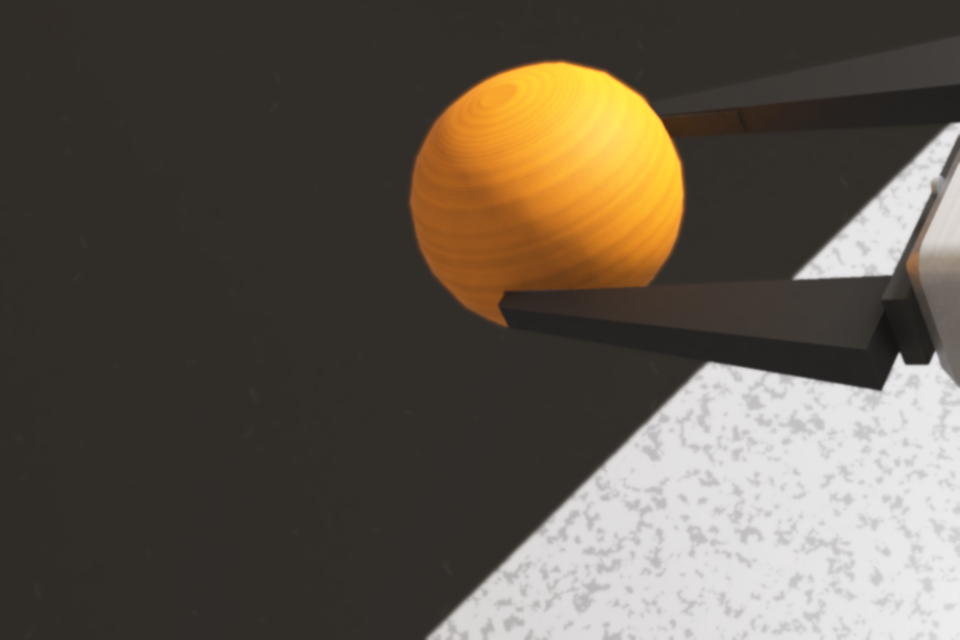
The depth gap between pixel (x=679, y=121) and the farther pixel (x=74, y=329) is 1.56 m.
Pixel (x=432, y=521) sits 1.89 m from the camera.
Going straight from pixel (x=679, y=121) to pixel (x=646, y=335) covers 0.09 m.
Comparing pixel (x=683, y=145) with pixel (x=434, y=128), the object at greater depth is pixel (x=683, y=145).
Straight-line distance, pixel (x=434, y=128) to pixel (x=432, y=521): 1.42 m.
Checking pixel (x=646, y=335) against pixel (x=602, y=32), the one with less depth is pixel (x=646, y=335).
